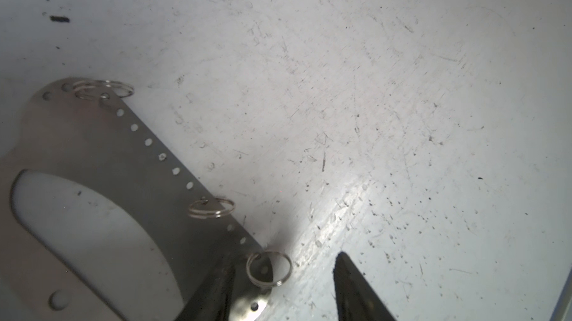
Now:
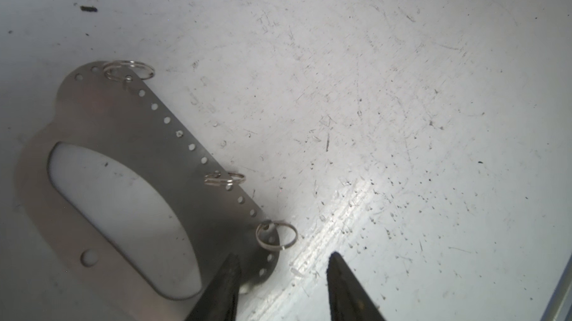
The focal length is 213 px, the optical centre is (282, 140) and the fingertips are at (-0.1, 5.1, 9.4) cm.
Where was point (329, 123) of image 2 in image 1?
[325, 140]
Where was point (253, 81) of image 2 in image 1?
[244, 97]
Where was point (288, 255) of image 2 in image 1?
[281, 287]
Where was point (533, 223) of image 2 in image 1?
[533, 240]
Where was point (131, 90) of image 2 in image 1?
[108, 109]
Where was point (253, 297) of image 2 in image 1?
out of view
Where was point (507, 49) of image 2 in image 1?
[506, 60]
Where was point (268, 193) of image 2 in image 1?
[260, 218]
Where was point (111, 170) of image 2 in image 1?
[85, 199]
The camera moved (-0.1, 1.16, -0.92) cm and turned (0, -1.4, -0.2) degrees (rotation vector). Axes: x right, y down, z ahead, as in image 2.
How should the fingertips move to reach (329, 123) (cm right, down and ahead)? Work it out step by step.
Match in image 1: (325, 140)
Lens distortion: small
Corrected for the turn = (325, 140) rotated by (0, 1.4, 0.2) degrees = (330, 140)
Parallax in y = 140 - 123 = 17 px
Pixels from centre = 140 - 140 = 0 px
Depth = (focal length * move down - pixels from centre * move ahead) / parallax = (213 * 1.16 - 0 * (-0.92)) / 17 = (247.08 - 0) / 17 = 247.08 / 17 = 14.5 cm
Right of the camera = (x - centre x) * depth / focal length = (329 - 282) * 14.5 / 213 = 3.2 cm
Down from the camera = (y - centre y) * depth / focal length = (123 - 140) * 14.5 / 213 = -1.2 cm
From the fingertips = (right, down, depth) - fingertips = (3.2, -1.2, 14.5) - (-0.1, 5.1, 9.4) = (3.3, -6.3, 5.1) cm
Between the fingers? no
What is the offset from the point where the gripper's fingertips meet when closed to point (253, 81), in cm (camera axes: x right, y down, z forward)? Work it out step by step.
Match in image 1: (244, 97)
Lens distortion: small
Corrected for the turn = (244, 97) rotated by (0, 1.4, 0.2) degrees = (249, 97)
Parallax in y = 97 - 81 = 16 px
Pixels from centre = 97 - 140 = -43 px
Depth = (focal length * move down - pixels from centre * move ahead) / parallax = (213 * 1.16 - (-43) * (-0.92)) / 16 = (247.08 - 39.56) / 16 = 207.52 / 16 = 13.0 cm
Right of the camera ~ -1.8 cm
Down from the camera ~ -3.4 cm
From the fingertips = (right, down, depth) - fingertips = (-1.8, -3.4, 13.0) - (-0.1, 5.1, 9.4) = (-1.7, -8.5, 3.6) cm
Between the fingers? no
